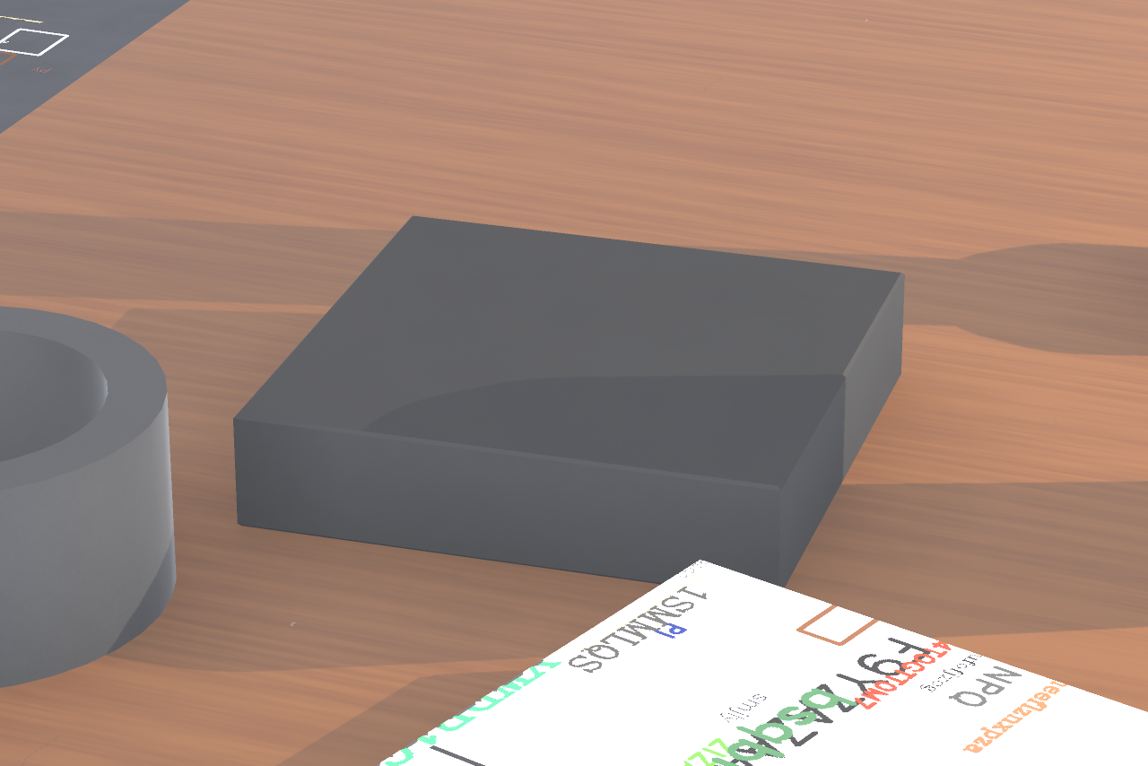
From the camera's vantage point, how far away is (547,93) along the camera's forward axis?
1.212 m

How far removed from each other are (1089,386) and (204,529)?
233 mm

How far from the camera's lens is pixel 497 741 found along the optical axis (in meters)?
0.808

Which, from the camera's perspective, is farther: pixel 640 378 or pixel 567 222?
pixel 567 222

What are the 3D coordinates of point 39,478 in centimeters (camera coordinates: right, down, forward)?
(-11.6, 2.1, 86.6)

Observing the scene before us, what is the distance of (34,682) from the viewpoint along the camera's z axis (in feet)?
2.897

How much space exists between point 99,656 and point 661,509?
0.432ft

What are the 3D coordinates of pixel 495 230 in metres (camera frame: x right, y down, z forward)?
(-0.020, -0.039, 1.039)

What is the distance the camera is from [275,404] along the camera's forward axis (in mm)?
944

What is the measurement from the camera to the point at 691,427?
0.932m

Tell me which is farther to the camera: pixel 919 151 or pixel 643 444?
pixel 919 151

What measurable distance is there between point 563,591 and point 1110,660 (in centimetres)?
12.6

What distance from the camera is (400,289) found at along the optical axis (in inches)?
39.58

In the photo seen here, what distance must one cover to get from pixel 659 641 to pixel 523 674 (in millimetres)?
32

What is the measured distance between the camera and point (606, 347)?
973mm

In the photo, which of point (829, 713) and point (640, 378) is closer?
point (829, 713)

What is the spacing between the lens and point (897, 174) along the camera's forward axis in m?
1.153
